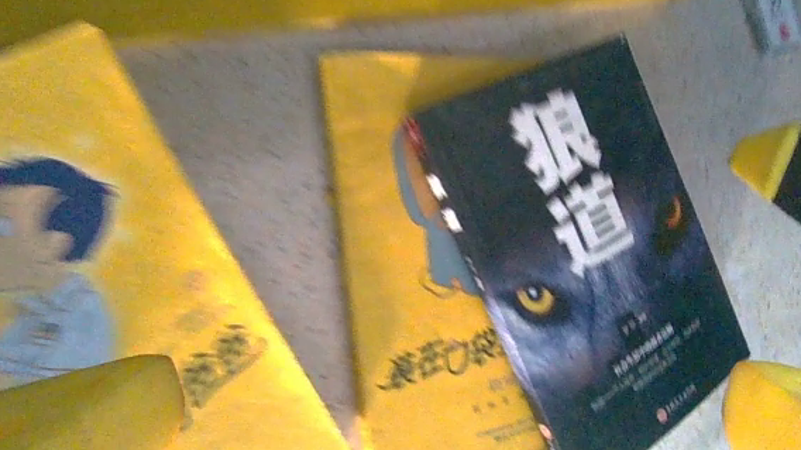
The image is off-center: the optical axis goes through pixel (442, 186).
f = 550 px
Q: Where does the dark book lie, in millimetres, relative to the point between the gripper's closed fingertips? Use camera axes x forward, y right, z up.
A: [194, 55, 43]
